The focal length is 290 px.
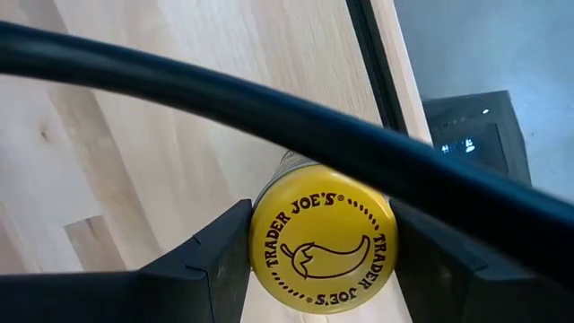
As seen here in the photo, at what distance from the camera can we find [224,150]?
212 mm

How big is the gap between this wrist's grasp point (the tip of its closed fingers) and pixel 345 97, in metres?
0.117

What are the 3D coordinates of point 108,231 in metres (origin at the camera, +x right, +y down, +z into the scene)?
(-0.176, 0.065, 0.277)

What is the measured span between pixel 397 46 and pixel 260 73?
10.3 cm

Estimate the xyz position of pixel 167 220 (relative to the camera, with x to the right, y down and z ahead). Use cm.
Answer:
(-9.6, 4.3, 22.3)

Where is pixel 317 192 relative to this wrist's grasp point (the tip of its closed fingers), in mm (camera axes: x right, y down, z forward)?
(-3, -11, -28)

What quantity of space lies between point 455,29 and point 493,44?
0.453ft

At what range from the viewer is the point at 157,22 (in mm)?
200

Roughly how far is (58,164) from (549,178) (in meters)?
1.338

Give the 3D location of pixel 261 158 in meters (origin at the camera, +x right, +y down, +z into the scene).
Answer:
(-0.022, -0.004, 0.212)

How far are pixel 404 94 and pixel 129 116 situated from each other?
20.4 cm

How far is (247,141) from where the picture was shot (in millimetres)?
210

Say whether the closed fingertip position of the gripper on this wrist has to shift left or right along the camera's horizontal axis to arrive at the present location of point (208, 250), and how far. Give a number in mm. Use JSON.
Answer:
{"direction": "left", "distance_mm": 30}

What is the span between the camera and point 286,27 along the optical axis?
196 millimetres

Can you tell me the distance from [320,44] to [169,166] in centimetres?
14.0

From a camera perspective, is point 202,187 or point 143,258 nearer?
point 202,187

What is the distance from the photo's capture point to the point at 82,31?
204 mm

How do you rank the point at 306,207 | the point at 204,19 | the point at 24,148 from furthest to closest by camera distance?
the point at 24,148
the point at 204,19
the point at 306,207

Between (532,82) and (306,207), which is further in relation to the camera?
(532,82)

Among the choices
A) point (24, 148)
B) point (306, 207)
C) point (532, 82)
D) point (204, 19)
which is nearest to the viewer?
point (306, 207)

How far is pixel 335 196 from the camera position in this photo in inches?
3.18

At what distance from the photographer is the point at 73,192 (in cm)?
27.2

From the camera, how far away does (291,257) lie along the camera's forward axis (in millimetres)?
84

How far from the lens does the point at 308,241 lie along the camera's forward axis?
0.083 metres

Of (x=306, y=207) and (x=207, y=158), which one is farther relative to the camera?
(x=207, y=158)

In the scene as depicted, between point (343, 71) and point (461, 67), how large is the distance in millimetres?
954

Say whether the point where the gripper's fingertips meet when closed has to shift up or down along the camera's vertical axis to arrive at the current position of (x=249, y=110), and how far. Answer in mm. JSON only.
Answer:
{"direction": "up", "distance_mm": 27}
